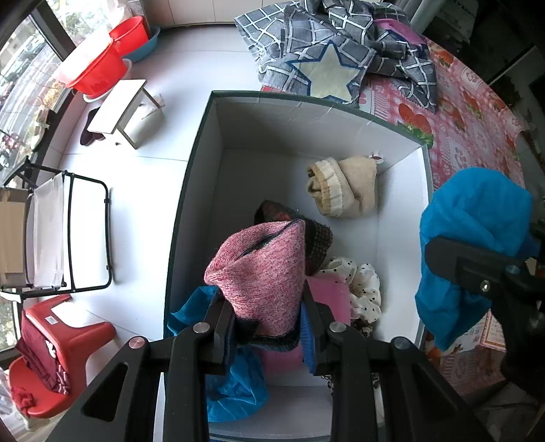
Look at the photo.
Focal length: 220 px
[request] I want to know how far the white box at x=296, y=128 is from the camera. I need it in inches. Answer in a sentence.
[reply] The white box at x=296, y=128 has a depth from the camera of 7.9 inches.
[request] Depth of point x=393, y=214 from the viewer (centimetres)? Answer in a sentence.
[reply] The camera sees point x=393, y=214 at a depth of 21.8 centimetres.
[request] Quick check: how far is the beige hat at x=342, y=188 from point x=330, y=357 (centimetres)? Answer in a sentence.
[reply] The segment joining the beige hat at x=342, y=188 and point x=330, y=357 has a length of 16.3 centimetres.
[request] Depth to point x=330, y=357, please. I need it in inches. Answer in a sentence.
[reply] The camera is separated from point x=330, y=357 by 2.5 inches.
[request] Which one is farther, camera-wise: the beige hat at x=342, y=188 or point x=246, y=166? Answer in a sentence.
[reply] Comparing the beige hat at x=342, y=188 with point x=246, y=166, the object at greater depth is point x=246, y=166.
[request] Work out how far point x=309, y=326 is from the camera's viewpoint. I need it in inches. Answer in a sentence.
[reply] The camera is separated from point x=309, y=326 by 3.1 inches.
